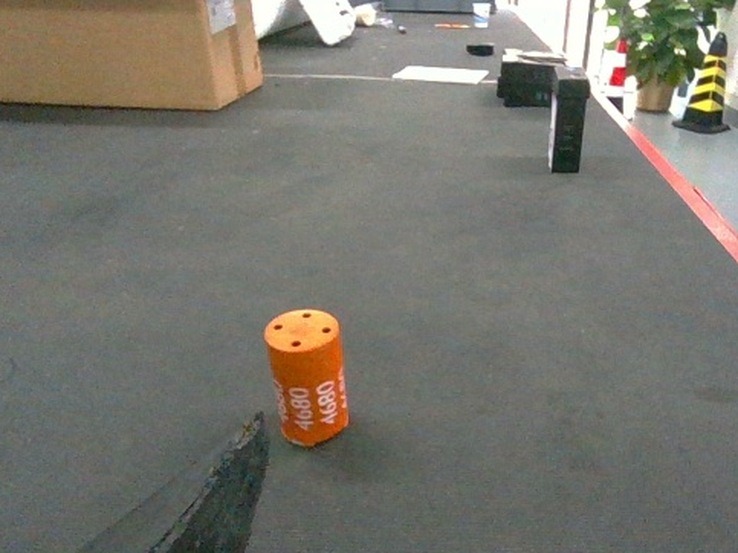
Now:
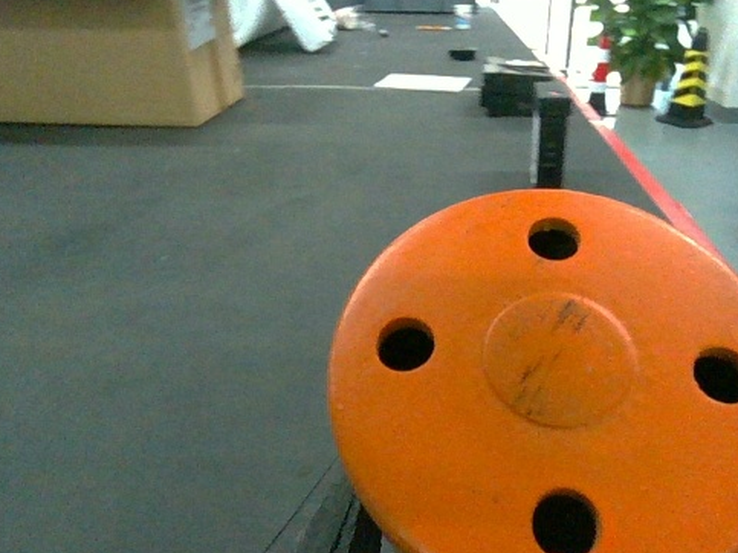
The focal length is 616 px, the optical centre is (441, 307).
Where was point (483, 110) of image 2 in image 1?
[500, 101]
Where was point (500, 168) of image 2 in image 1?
[517, 154]
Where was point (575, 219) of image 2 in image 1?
moved
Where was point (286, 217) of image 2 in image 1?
[303, 193]
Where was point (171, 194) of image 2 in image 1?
[190, 171]
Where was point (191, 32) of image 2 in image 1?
[213, 16]
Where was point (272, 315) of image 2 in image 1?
[288, 281]
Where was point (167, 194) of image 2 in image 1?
[185, 171]
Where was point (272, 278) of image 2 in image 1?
[288, 248]
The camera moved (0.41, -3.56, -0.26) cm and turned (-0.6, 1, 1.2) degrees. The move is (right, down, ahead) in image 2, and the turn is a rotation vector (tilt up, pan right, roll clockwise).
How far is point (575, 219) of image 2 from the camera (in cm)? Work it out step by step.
Same point in image 1: it moved, so can't triangulate
Depth ≈ 7.0 cm
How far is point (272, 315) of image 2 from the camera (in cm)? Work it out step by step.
Same point in image 1: (288, 281)
Lens distortion: small
With the camera's turn undone = (288, 281) rotated by (0.6, -1, -1.2) degrees = (276, 278)
Parallax in y = 278 − 315 = -37 px
Pixels from centre = 278 − 307 = -29 px
Depth = (focal length × move down − pixels from centre × move ahead) / parallax = (616 × (-3.56) − (-29) × (-0.26)) / (-37) = (-2192.96 − 7.54) / (-37) = -2200.5 / (-37) = 59.5 cm
